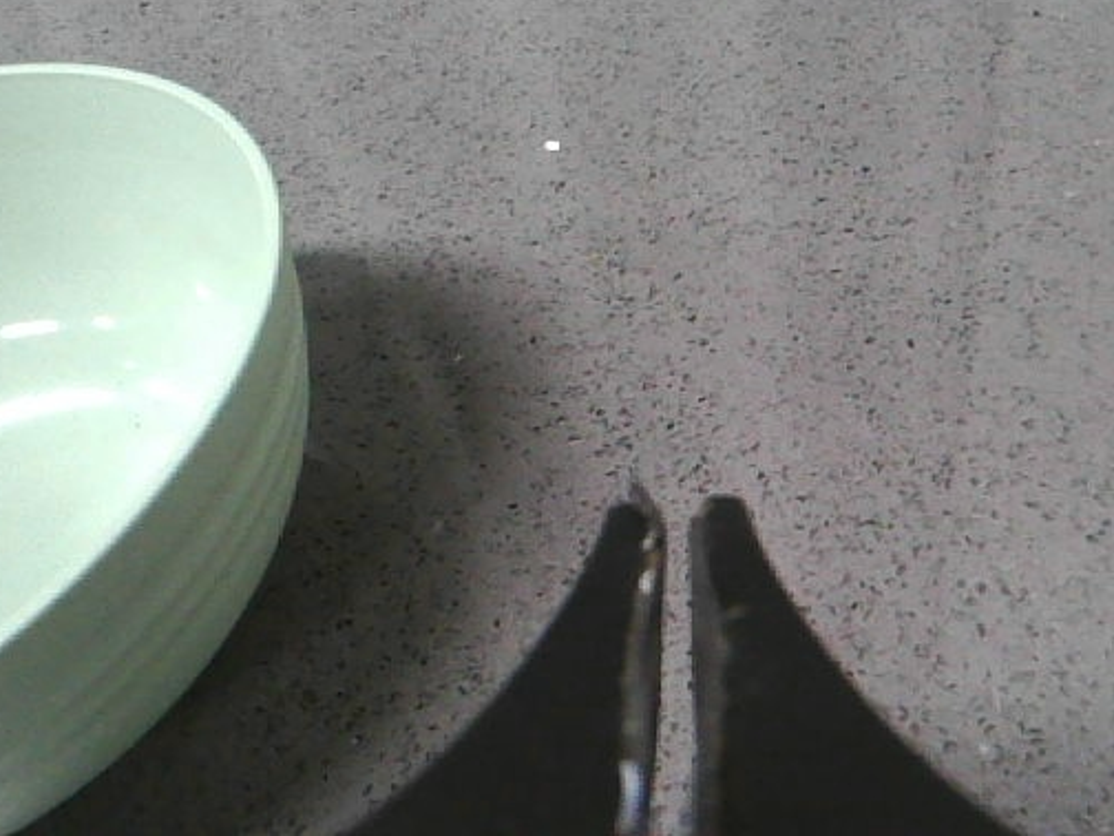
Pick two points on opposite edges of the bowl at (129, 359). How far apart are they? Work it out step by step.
Physical size ≈ 15.2 cm
Opposite edges: (128, 71), (128, 746)
Apparent size = 746 - 71 = 675 px
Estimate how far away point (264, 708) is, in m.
0.248
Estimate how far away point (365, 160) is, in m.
0.394
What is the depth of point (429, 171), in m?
0.384
